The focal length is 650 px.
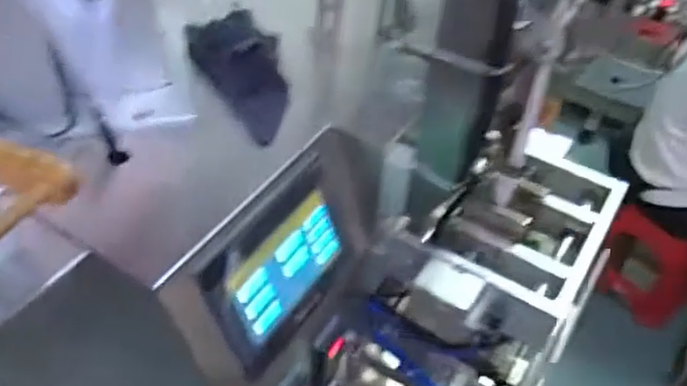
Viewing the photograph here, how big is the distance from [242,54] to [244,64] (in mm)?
10

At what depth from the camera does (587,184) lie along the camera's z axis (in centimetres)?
92.9

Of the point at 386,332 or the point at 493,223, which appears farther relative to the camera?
the point at 386,332

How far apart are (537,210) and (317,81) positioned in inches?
13.70

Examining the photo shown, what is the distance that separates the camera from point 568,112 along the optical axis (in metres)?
2.173

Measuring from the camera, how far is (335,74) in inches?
33.72

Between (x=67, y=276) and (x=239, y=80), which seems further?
(x=239, y=80)

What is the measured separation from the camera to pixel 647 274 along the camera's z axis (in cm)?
165.0

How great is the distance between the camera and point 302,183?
674mm

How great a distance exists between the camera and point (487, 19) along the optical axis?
1.811 ft

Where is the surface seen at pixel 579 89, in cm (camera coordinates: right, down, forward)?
(74.8, -32.9, 211.1)

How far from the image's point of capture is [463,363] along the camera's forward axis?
96.9cm

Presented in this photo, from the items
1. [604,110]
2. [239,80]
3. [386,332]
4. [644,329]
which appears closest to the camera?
[239,80]

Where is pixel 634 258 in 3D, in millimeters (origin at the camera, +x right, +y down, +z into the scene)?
(737, 169, 1676)

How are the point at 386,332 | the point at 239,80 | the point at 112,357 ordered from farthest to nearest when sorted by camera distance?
the point at 112,357, the point at 386,332, the point at 239,80

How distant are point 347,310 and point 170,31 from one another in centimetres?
44.5

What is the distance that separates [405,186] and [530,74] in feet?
0.570

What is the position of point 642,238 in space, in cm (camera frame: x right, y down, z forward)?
(74.2, 11.5, 164.2)

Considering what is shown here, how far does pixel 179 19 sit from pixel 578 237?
59.3 cm

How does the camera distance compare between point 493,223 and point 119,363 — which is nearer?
point 493,223

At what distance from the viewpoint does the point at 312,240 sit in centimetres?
68.4

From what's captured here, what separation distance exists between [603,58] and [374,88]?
1408mm

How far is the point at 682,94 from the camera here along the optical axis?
1449mm
